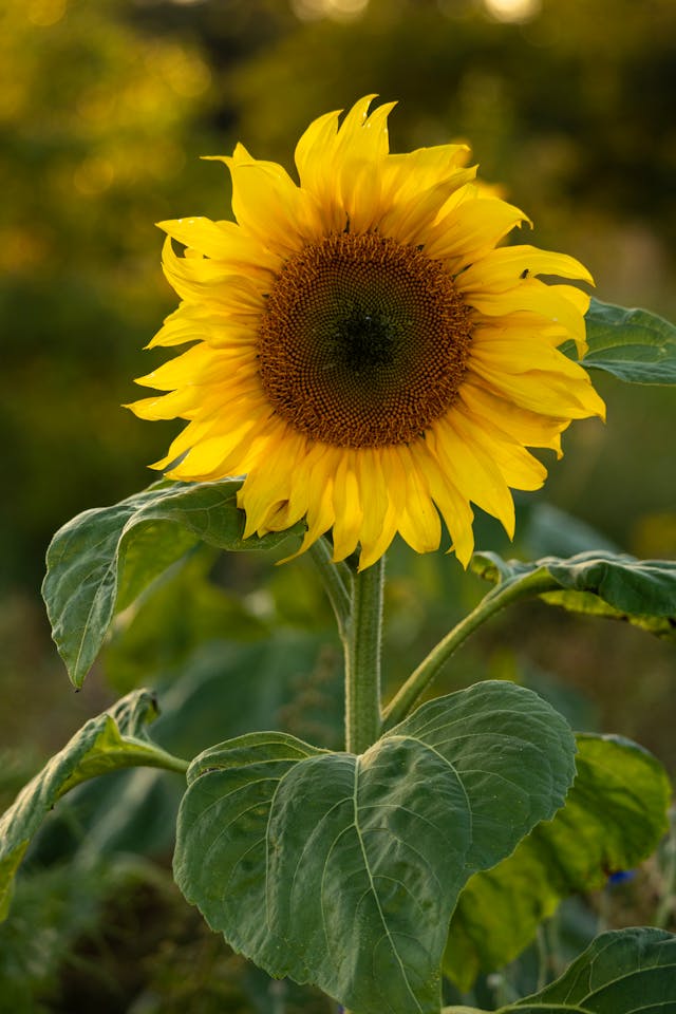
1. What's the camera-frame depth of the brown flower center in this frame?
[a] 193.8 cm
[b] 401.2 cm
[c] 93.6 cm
c
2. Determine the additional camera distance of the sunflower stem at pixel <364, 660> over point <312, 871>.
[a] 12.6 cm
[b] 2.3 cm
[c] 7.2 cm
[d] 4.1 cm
a
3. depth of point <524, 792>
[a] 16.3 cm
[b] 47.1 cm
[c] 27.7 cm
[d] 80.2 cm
d
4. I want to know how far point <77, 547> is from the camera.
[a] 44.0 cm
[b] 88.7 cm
b
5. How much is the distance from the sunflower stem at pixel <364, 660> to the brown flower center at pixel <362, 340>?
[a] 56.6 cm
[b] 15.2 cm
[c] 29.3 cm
b
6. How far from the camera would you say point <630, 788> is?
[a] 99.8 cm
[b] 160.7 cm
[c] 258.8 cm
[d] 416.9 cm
a
